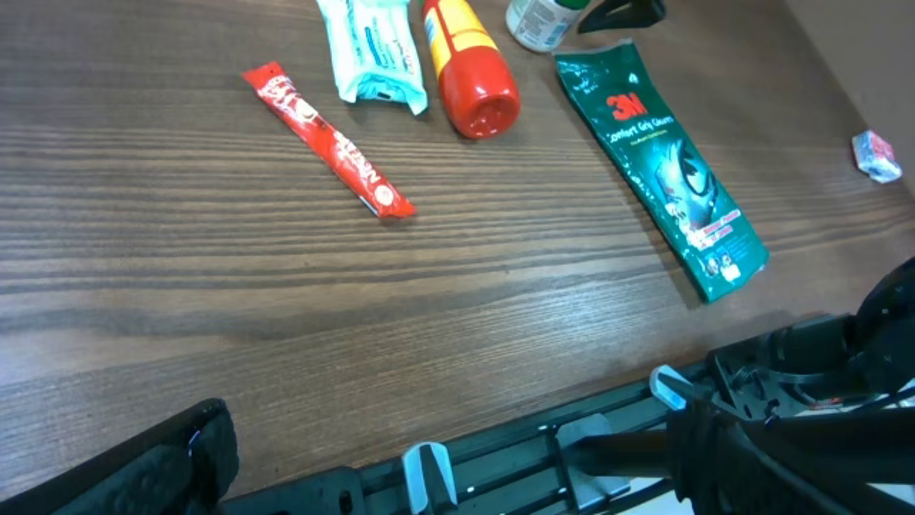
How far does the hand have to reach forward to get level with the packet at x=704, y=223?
About 357 mm along the axis.
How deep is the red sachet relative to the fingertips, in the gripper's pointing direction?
Something like 259 mm.
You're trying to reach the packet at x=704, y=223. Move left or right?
Hmm, right.
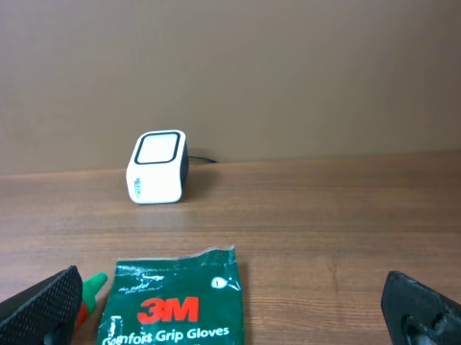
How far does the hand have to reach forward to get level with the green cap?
About 176 mm along the axis.
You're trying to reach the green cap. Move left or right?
Hmm, left.
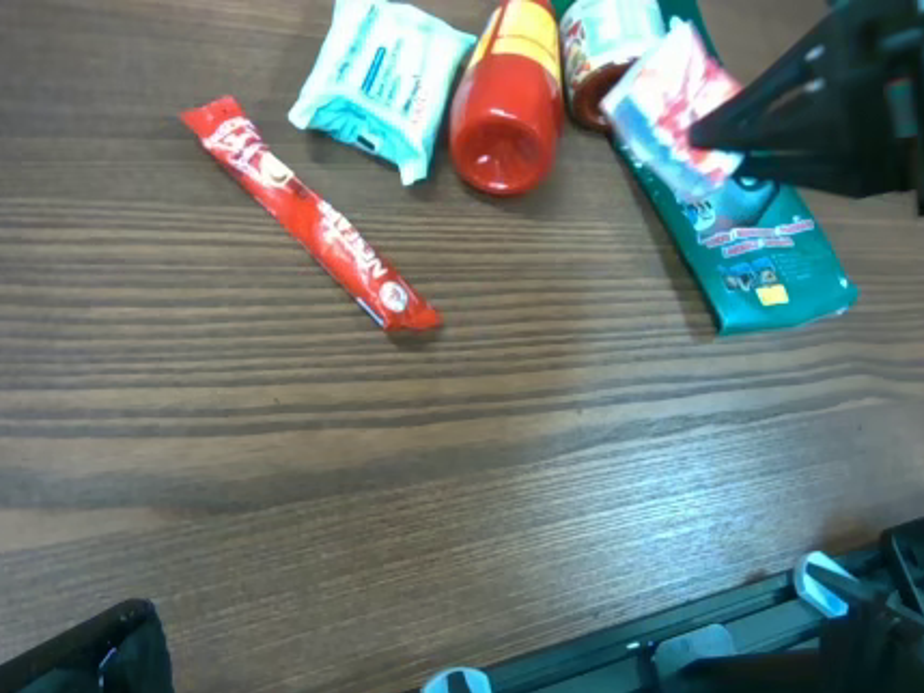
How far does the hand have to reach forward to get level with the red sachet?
About 259 mm along the axis.
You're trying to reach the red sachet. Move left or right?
Hmm, left.
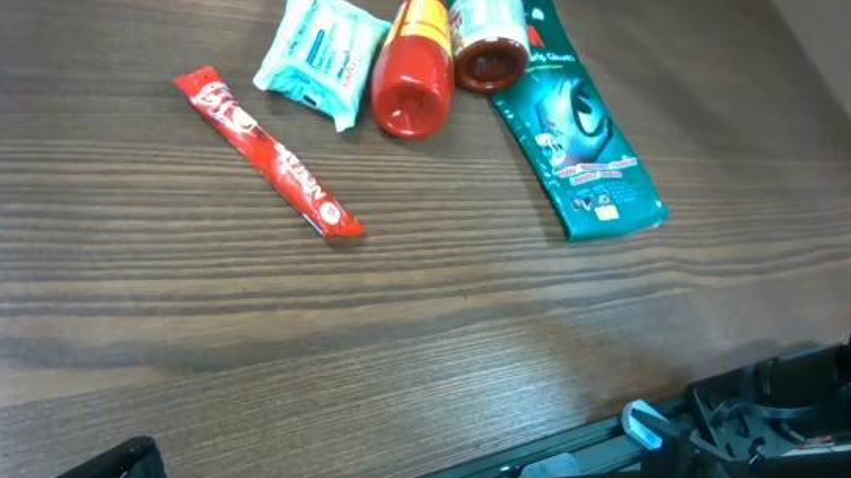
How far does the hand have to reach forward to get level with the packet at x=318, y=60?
About 315 mm along the axis.
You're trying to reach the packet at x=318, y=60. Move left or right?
Hmm, left.
